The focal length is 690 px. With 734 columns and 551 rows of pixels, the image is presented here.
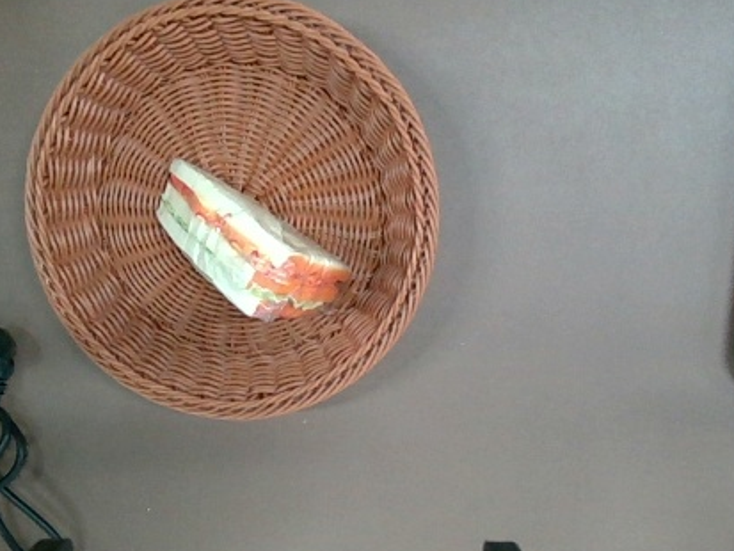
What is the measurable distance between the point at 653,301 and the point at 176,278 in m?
0.365

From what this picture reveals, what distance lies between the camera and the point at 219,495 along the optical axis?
22.09 inches

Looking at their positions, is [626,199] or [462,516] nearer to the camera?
[626,199]

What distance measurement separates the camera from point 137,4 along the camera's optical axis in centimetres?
51.5

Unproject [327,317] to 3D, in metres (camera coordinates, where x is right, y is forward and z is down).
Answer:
(-0.030, 0.524, 0.032)

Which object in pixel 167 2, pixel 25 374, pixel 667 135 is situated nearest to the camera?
pixel 167 2

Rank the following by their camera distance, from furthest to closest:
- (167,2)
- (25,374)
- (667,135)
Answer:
1. (25,374)
2. (667,135)
3. (167,2)

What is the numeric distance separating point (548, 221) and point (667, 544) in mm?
285

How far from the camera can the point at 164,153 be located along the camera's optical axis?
51.5 centimetres

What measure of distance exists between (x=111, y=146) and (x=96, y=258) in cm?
8.5

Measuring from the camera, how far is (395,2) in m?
0.511

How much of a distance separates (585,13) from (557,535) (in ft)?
1.319

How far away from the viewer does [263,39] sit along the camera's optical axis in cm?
48.6

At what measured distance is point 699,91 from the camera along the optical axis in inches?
20.23

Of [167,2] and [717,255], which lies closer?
[167,2]

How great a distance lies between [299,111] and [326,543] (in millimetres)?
349

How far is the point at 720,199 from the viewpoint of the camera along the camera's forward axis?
523mm

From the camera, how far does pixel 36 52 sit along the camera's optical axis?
520mm

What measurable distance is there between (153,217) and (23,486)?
0.264 metres

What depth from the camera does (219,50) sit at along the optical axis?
0.499m

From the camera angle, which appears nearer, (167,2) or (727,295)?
(167,2)

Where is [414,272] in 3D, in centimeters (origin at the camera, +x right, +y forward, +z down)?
(3.2, 47.9, -0.1)

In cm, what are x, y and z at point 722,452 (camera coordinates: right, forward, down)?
(28.1, 54.7, 14.1)
